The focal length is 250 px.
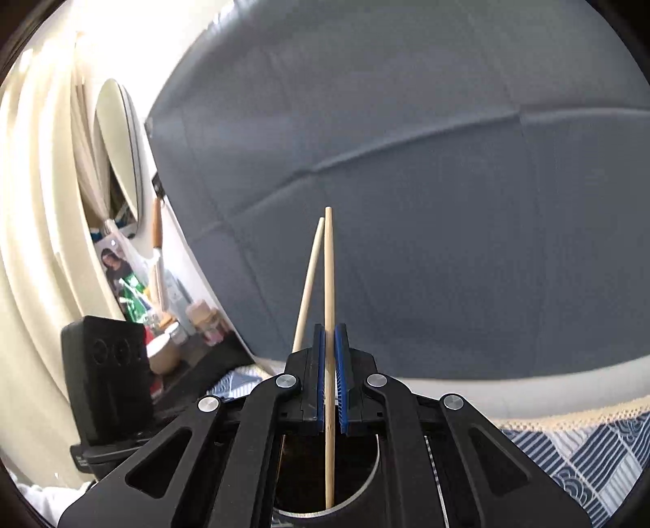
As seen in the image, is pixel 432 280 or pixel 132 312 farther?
pixel 132 312

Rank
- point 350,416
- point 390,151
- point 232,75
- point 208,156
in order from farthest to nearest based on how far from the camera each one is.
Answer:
point 208,156
point 232,75
point 390,151
point 350,416

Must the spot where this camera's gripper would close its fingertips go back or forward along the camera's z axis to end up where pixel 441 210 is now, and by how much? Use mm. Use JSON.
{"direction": "forward", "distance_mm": 73}

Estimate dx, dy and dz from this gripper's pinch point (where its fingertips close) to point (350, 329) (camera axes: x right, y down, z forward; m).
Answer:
(0.036, 0.047, 0.214)

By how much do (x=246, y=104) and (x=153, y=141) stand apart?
1.042ft

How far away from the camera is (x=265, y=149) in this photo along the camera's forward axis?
0.266 metres

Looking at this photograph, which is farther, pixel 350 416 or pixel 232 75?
pixel 232 75

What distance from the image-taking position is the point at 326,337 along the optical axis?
0.122m

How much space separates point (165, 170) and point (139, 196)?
0.193 metres

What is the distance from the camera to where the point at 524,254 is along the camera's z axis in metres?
0.175

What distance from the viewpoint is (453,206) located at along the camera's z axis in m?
0.194

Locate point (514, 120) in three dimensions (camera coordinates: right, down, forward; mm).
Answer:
(151, -119, 127)

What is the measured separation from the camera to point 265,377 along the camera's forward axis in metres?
0.504

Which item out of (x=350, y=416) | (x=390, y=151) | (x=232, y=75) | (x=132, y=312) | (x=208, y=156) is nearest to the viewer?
(x=350, y=416)

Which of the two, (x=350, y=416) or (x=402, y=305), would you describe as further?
(x=402, y=305)

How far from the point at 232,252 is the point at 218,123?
21.2 centimetres

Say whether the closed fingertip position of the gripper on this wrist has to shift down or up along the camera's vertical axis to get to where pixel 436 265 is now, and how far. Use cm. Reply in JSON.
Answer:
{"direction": "up", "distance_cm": 4.1}

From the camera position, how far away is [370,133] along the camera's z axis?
201 mm

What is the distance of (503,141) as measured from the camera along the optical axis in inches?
5.59

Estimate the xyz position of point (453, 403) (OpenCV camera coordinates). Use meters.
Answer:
(0.042, 0.044, 0.066)

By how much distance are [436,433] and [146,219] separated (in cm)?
76.4

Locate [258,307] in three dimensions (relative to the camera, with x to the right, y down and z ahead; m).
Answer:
(-0.120, 0.068, 0.442)

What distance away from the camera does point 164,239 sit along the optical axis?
55.7cm

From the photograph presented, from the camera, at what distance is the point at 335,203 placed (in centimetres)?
25.7

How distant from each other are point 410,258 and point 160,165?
0.514 metres

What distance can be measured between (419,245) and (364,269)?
7.3cm

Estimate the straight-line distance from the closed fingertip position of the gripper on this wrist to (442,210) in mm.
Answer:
156
